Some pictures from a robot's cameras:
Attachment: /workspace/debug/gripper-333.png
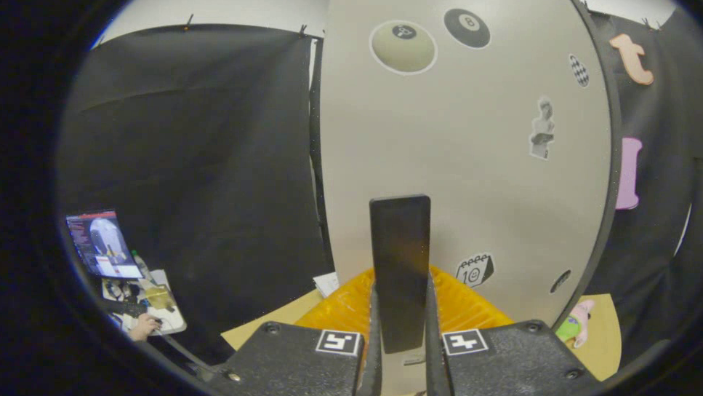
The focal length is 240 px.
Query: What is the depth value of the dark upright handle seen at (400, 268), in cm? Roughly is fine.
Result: The camera sees the dark upright handle seen at (400, 268) at a depth of 12 centimeters.
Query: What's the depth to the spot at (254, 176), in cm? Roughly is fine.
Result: From the lens, the spot at (254, 176) is about 81 centimeters away.
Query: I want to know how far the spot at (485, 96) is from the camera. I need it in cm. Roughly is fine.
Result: Seen from the camera, the spot at (485, 96) lies at a depth of 12 centimeters.
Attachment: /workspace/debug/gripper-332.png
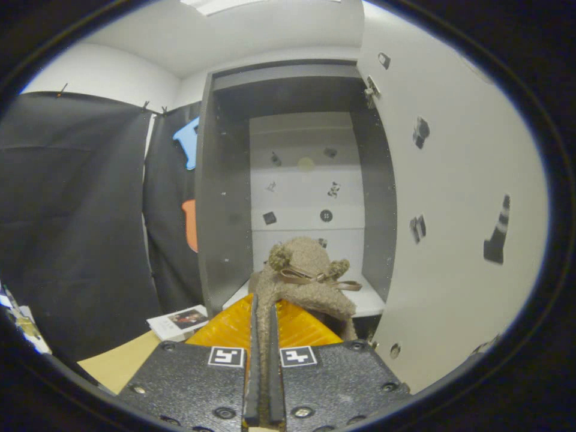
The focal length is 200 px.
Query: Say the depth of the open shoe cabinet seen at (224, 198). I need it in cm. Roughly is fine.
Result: The distance between the lens and the open shoe cabinet seen at (224, 198) is 42 centimeters.
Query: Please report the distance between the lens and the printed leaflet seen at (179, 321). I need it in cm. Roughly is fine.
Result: Seen from the camera, the printed leaflet seen at (179, 321) lies at a depth of 50 centimeters.
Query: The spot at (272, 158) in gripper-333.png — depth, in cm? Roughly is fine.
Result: Looking through the camera, the spot at (272, 158) in gripper-333.png is about 84 centimeters away.
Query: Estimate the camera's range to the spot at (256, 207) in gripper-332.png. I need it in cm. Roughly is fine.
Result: The distance between the lens and the spot at (256, 207) in gripper-332.png is 61 centimeters.
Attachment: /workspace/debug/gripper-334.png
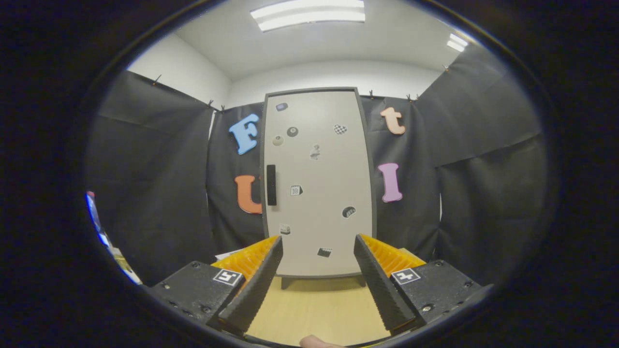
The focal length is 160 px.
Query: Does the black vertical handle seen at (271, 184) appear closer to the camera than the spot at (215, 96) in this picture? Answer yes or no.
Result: Yes.
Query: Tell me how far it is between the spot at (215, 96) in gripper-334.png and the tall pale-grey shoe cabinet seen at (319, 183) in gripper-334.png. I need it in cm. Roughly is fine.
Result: The estimated distance from the tall pale-grey shoe cabinet seen at (319, 183) in gripper-334.png to the spot at (215, 96) in gripper-334.png is 206 centimeters.
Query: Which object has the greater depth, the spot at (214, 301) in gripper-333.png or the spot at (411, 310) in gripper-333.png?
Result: Looking at the spot at (214, 301) in gripper-333.png and the spot at (411, 310) in gripper-333.png, the one further back is the spot at (214, 301) in gripper-333.png.
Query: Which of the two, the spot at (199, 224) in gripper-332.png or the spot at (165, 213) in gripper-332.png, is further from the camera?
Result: Out of the spot at (199, 224) in gripper-332.png and the spot at (165, 213) in gripper-332.png, the one further from the camera is the spot at (165, 213) in gripper-332.png.
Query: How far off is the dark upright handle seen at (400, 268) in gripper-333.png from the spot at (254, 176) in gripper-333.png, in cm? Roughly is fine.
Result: The straight-line distance between the spot at (254, 176) in gripper-333.png and the dark upright handle seen at (400, 268) in gripper-333.png is 80 centimeters.
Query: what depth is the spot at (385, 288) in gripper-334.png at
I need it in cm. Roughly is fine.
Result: The spot at (385, 288) in gripper-334.png lies at roughly 6 centimeters from the camera.
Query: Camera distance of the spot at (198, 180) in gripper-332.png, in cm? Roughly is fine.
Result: Along the camera's viewing axis, the spot at (198, 180) in gripper-332.png is 33 centimeters out.
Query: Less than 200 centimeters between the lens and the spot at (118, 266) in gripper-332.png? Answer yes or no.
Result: Yes.
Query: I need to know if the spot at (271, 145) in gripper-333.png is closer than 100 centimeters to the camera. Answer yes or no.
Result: Yes.
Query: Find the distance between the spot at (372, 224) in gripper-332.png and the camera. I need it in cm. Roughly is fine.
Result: Relative to the camera, the spot at (372, 224) in gripper-332.png sits at a depth of 48 centimeters.
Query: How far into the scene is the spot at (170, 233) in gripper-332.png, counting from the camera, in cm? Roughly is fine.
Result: The distance between the camera and the spot at (170, 233) in gripper-332.png comes out to 82 centimeters.
